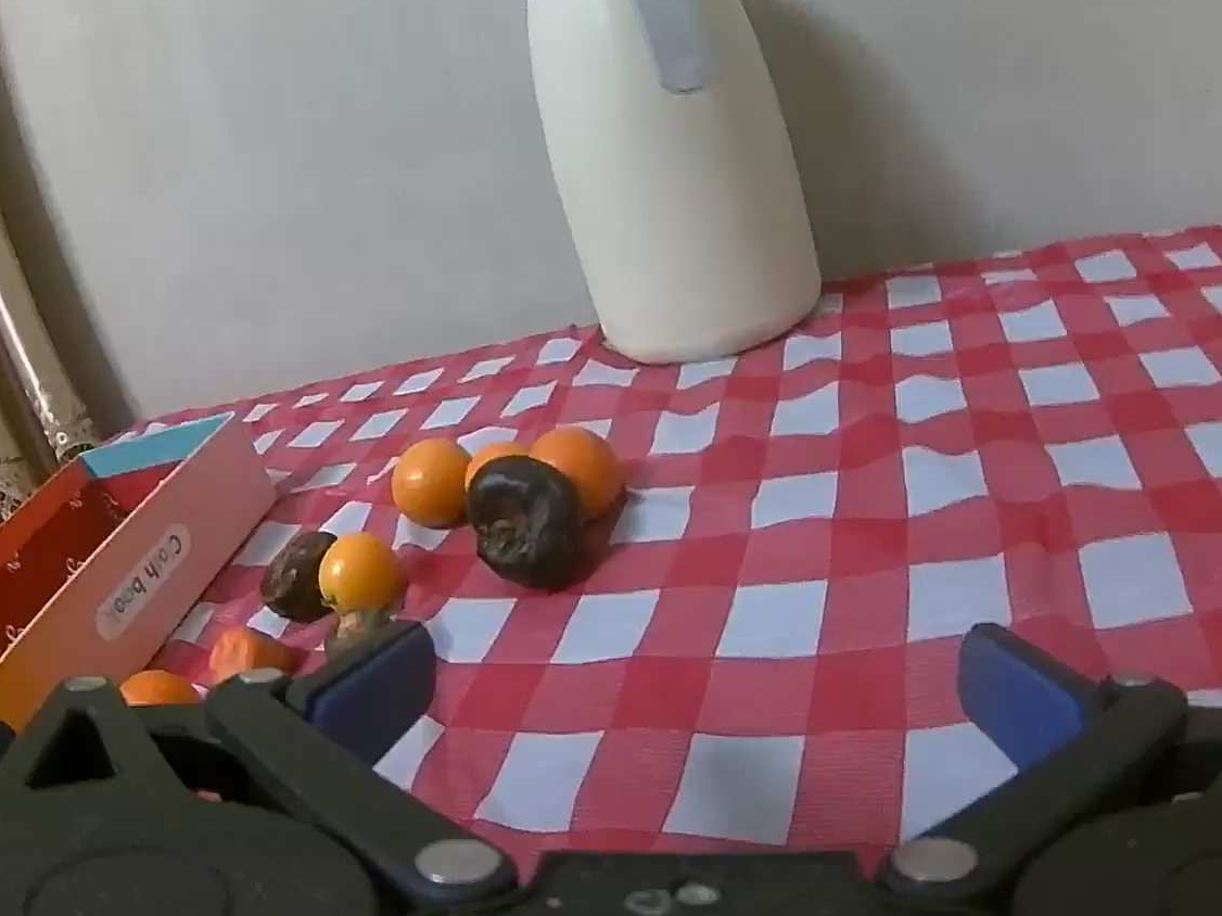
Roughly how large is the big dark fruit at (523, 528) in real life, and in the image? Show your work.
Actual size ≈ 4.4 cm
Endpoints: (519, 583), (529, 457)
Size in pixels = √((529 - 519)² + (583 - 457)²) = 126 px
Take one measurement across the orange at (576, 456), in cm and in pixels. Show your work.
Actual size ≈ 3.7 cm
Endpoints: (552, 430), (616, 500)
Size in pixels = √((616 - 552)² + (500 - 430)²) = 95 px
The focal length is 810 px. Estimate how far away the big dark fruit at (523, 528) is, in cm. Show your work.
Depth = focal length · actual size / size in pixels = 810 · 4.4 / 126 = 28.3 cm
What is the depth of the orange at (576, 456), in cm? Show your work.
Depth = focal length · actual size / size in pixels = 810 · 3.7 / 95 = 31.5 cm
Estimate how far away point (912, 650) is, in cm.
21.0
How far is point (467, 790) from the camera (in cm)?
20.3
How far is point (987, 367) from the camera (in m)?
0.337
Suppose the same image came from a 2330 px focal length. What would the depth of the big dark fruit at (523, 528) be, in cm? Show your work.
Depth = focal length · actual size / size in pixels = 2330 · 4.4 / 126 = 81.4 cm
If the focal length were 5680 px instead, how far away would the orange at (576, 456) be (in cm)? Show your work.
Depth = focal length · actual size / size in pixels = 5680 · 3.7 / 95 = 221.2 cm
